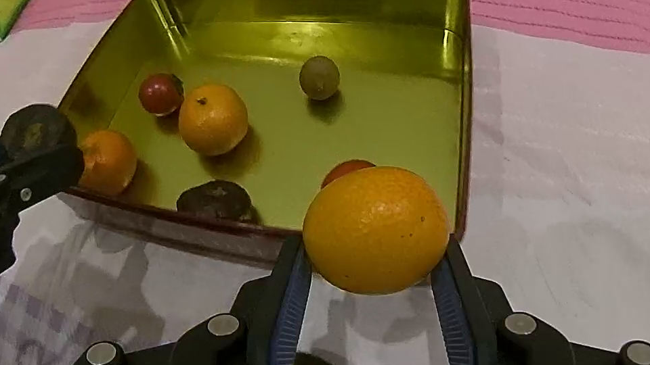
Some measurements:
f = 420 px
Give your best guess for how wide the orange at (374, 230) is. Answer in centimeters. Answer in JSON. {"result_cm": 4}
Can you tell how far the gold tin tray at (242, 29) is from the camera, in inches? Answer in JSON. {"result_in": 12}
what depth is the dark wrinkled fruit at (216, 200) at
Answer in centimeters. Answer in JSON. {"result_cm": 19}
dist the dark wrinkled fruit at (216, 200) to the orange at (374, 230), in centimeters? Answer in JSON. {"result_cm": 12}
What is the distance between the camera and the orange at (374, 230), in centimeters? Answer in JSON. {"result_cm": 10}
